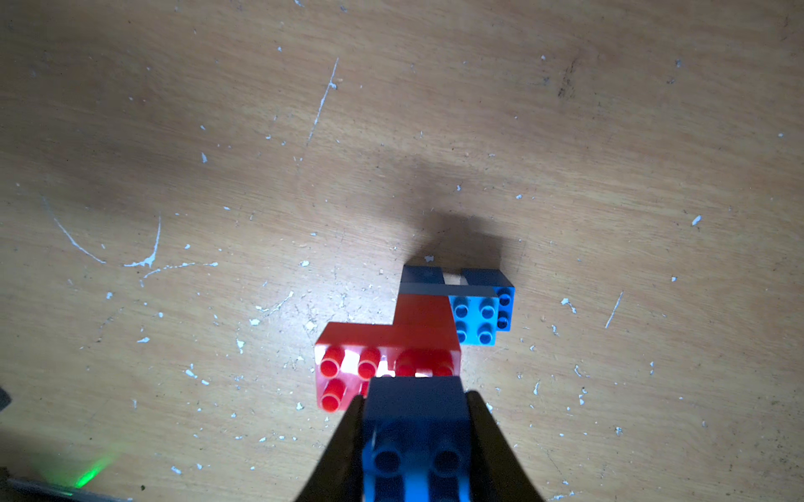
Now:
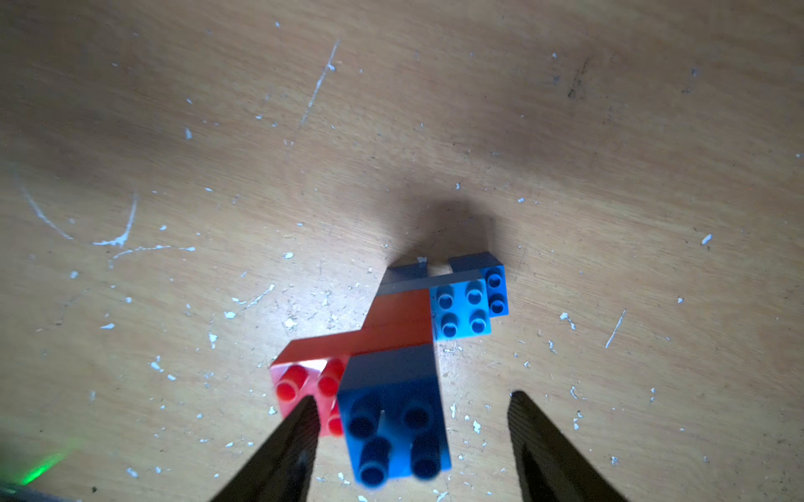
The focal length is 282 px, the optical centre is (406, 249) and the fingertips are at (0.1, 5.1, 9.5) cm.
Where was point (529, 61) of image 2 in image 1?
[520, 65]
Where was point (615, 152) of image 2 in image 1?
[606, 144]
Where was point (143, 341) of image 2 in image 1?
[177, 352]
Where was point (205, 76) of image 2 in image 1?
[216, 102]
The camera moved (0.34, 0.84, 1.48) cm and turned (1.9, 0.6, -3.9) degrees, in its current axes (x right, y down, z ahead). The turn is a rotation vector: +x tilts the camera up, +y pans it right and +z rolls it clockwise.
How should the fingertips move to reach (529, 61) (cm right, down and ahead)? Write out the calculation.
In image 1: (520, 65)
Lens distortion: small
With the camera's turn undone = (520, 65) rotated by (-1.9, -0.6, 3.9) degrees = (526, 87)
Parallax in y = 87 - 61 = 26 px
Pixels from centre = 87 - 249 = -162 px
Depth = (focal length * move down - pixels from centre * move ahead) / parallax = (282 * 0.84 - (-162) * 1.48) / 26 = (236.88 - (-239.76)) / 26 = 476.64 / 26 = 18.3 cm
Right of the camera: about 8.0 cm
Down from the camera: about -11.4 cm
From the fingertips = (right, down, depth) - fingertips = (8.0, -11.4, 18.3) - (0.1, 5.1, 9.5) = (7.9, -16.5, 8.8) cm
Would the fingertips close on that exact spot? no
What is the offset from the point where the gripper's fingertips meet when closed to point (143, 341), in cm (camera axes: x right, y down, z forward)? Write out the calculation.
In image 1: (177, 352)
Lens distortion: small
With the camera's turn undone = (177, 352) rotated by (-1.9, -0.6, 3.9) degrees = (162, 347)
Parallax in x = 162 - 143 = 19 px
Pixels from centre = 162 - 406 = -244 px
Depth = (focal length * move right - pixels from centre * move ahead) / parallax = (282 * 0.34 - (-244) * 1.48) / 19 = (95.88 - (-361.12)) / 19 = 457 / 19 = 24.1 cm
Right of the camera: about -22.6 cm
Down from the camera: about 7.4 cm
From the fingertips = (right, down, depth) - fingertips = (-22.6, 7.4, 24.1) - (0.1, 5.1, 9.5) = (-22.7, 2.3, 14.6) cm
Would the fingertips close on that exact spot? no
